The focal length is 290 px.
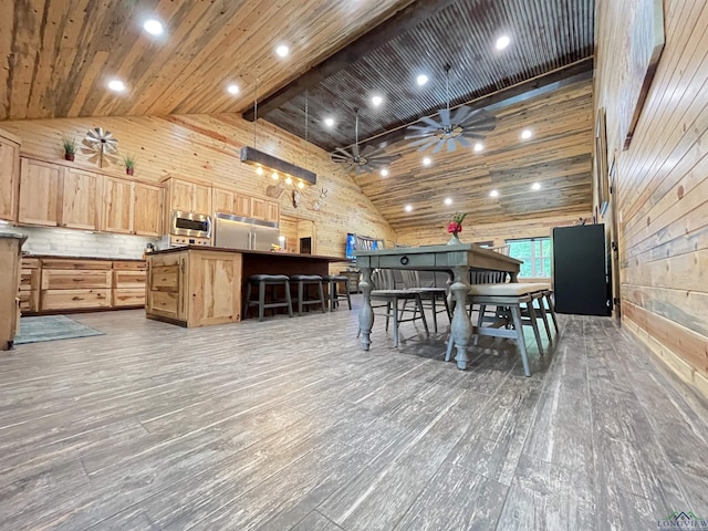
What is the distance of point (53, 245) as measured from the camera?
4434 millimetres

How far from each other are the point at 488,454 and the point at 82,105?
636 cm

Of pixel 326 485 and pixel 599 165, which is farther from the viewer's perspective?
pixel 599 165

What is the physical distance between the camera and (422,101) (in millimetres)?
6273

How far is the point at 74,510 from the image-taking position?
27.2 inches

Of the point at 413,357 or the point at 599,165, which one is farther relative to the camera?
the point at 599,165

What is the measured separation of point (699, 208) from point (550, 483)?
51.8 inches

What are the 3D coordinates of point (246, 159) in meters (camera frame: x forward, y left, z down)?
(4.09, 1.51, -1.48)

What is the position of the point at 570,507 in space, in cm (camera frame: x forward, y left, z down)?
(70, -52, 58)

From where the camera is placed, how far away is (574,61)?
17.1ft

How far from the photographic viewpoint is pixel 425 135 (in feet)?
17.6

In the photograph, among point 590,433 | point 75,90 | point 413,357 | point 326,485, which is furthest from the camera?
point 75,90

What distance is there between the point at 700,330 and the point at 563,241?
331 centimetres

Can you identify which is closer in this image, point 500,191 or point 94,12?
point 94,12

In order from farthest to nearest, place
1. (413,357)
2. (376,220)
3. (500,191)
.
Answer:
(376,220), (500,191), (413,357)

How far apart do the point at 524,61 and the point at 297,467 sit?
22.2 feet

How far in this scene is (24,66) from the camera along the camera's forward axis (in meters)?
3.15

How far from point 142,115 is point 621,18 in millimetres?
6731

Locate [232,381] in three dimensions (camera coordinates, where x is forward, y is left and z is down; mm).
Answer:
(1573, 651, 621)

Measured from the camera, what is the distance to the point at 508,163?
7512mm

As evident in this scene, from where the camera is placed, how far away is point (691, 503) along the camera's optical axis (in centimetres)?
71

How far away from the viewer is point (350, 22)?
13.8ft

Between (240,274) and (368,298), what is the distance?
2.03 m
